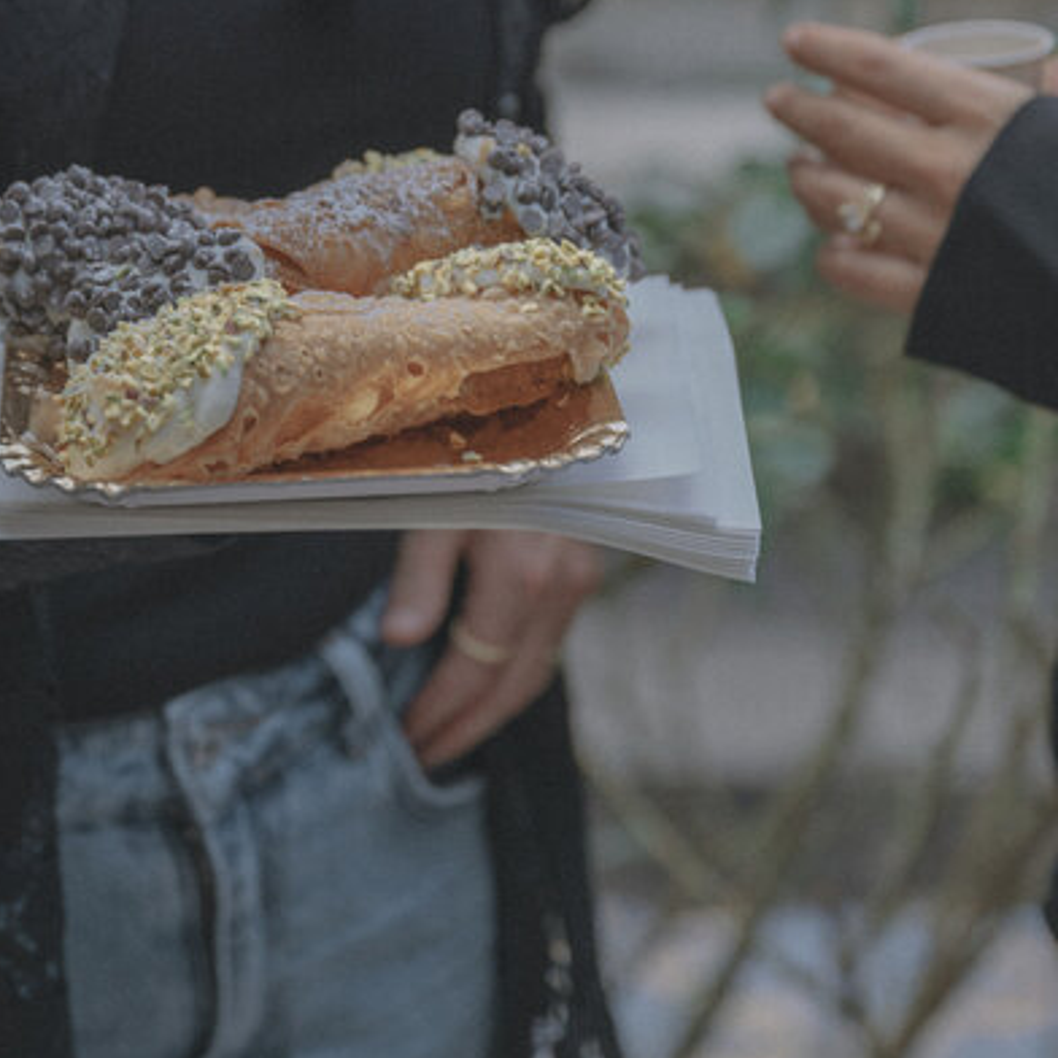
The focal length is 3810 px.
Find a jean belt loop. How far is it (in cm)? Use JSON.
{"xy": [354, 686], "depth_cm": 122.9}
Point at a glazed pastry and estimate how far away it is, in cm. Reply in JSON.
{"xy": [336, 363], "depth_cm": 99.7}
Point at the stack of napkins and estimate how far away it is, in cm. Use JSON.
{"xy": [595, 503], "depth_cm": 100.4}
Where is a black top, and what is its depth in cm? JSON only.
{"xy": [276, 90], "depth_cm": 116.4}
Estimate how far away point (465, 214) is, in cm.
107.4
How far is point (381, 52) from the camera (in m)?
1.197
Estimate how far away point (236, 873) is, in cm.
117.9
